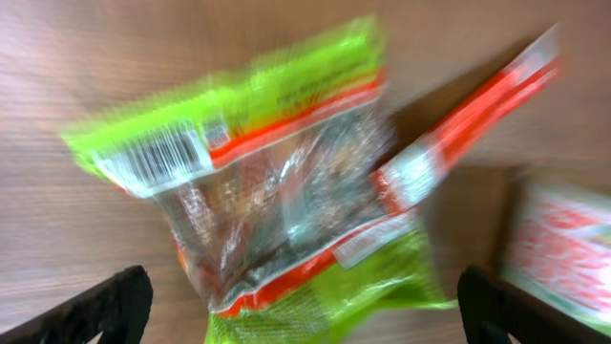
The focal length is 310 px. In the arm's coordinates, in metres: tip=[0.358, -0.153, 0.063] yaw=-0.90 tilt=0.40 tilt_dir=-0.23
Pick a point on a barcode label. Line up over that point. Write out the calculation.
Barcode label: pixel (162, 161)
Where the gripper would land: (264, 214)
Error right in the image ≈ -0.043 m
Error up in the image ≈ 0.031 m
Image right, in the arm's axes = (cos(yaw), sin(yaw)) = (cos(-0.90), sin(-0.90)) = (0.622, -0.783)
Image up, in the arm's axes = (-sin(yaw), cos(yaw)) = (0.783, 0.622)
Move = error right × image right + error up × image up = -0.043 × (0.622, -0.783) + 0.031 × (0.783, 0.622) = (-0.002, 0.053) m
Target = tip + move = (0.358, -0.153) + (-0.002, 0.053) = (0.356, -0.100) m
Distance to move = √((-0.002)² + 0.053²) = 0.053 m
Lined up before the move (within 0.02 m)? 0.053 ≥ 0.02, so no
